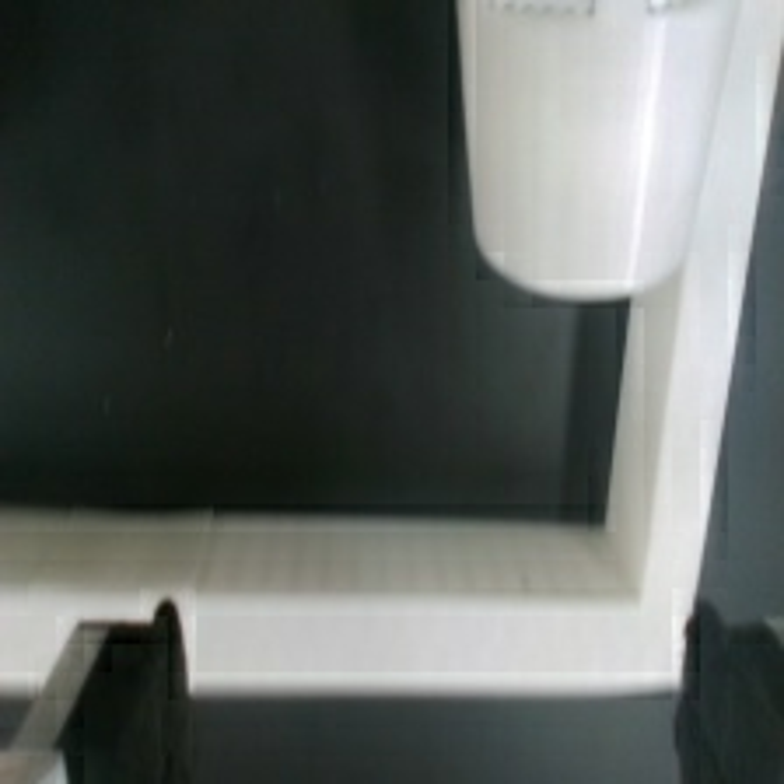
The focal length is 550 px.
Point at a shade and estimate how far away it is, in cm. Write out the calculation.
Position in the image: (579, 141)
Endpoints: (467, 150), (708, 150)
Apparent size = 708 - 467 = 241 px
Physical size ≈ 5.8 cm
Distance = focal length × physical size / apparent size = 550 × 5.8 / 241 = 13.2 cm
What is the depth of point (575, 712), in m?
0.23
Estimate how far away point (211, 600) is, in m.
0.18
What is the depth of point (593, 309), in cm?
19.9
